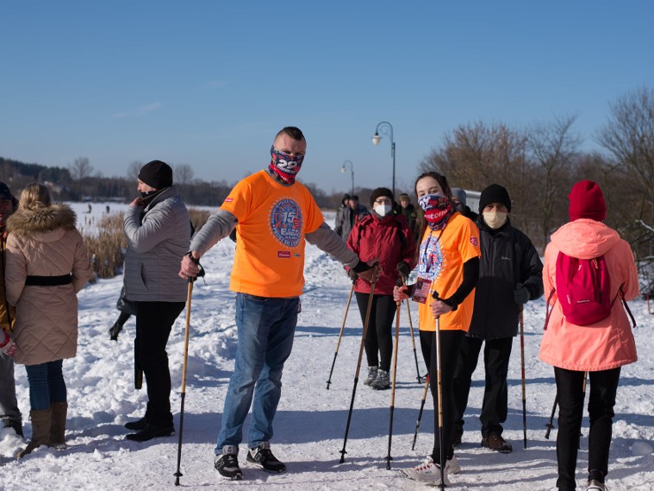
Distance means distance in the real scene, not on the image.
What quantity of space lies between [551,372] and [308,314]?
467cm

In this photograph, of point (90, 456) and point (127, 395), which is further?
point (127, 395)

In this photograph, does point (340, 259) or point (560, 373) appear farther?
point (340, 259)

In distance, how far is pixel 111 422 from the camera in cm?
514

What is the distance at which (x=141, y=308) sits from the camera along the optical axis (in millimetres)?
4867

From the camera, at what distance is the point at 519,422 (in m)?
5.42

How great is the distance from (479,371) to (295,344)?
2.46 meters

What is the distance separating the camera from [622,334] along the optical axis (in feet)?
11.9

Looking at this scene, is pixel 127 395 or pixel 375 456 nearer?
pixel 375 456

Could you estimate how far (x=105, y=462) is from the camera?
4271 mm

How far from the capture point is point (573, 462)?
369cm

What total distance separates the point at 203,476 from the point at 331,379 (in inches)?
112

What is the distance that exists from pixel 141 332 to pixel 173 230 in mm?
800

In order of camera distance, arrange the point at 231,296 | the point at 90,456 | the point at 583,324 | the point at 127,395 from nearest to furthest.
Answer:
1. the point at 583,324
2. the point at 90,456
3. the point at 127,395
4. the point at 231,296

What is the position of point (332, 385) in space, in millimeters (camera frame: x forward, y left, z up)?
(6543, -53, -1406)

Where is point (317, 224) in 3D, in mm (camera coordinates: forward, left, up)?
(4615, 67, 147)

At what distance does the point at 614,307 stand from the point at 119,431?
3615 mm

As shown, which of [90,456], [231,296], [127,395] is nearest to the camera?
[90,456]

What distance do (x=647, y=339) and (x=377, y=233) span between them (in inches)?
210

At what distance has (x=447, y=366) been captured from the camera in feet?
13.5

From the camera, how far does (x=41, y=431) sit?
4.52 meters

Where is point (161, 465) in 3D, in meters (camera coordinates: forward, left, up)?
(4.23, 1.07, -1.42)

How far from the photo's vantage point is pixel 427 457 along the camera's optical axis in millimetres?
4129
